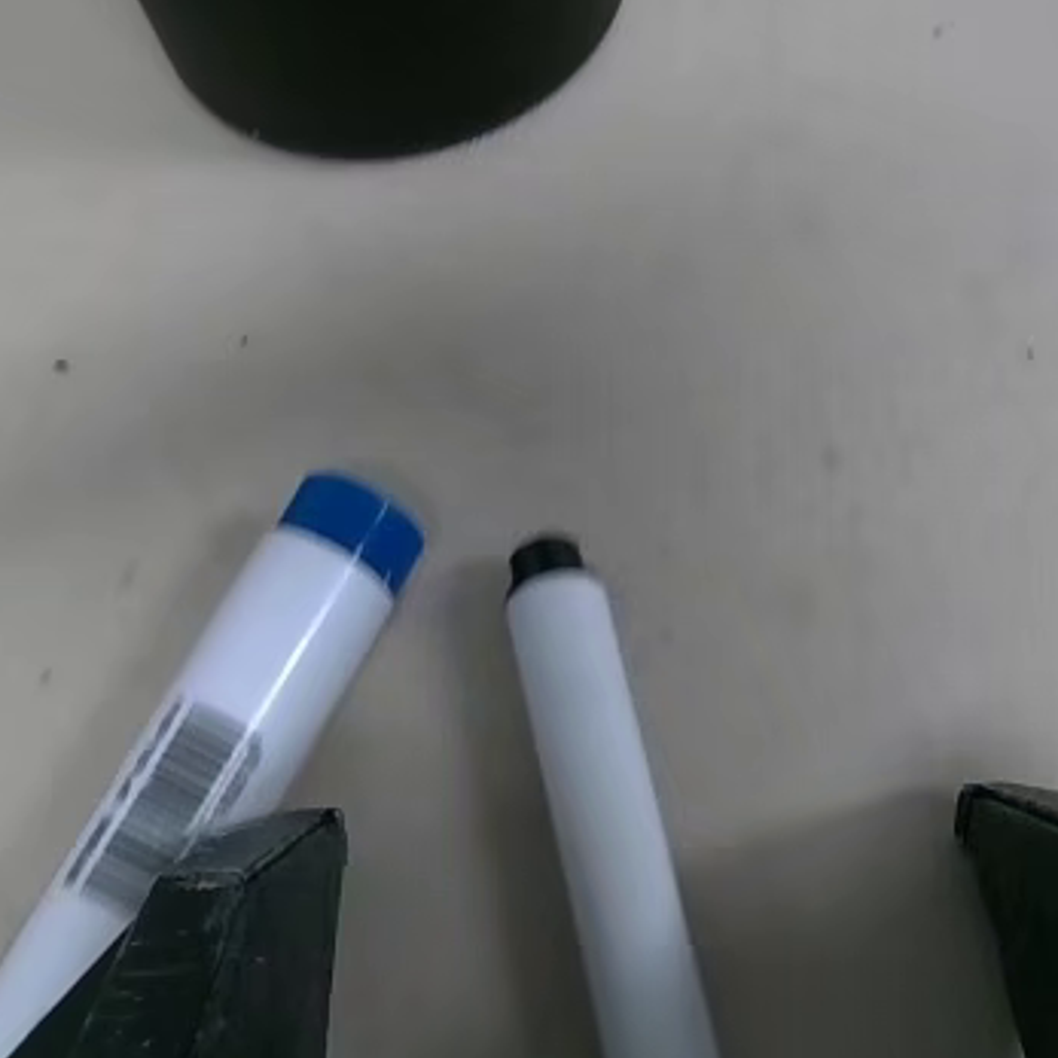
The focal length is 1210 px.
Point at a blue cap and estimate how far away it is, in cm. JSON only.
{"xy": [333, 504], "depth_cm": 10.9}
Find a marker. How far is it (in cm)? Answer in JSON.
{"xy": [650, 1013], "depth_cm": 9.3}
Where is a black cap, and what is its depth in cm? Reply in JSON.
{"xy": [550, 550], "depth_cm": 11.0}
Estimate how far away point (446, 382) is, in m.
0.127
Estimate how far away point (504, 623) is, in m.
0.116
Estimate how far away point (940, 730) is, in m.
0.111
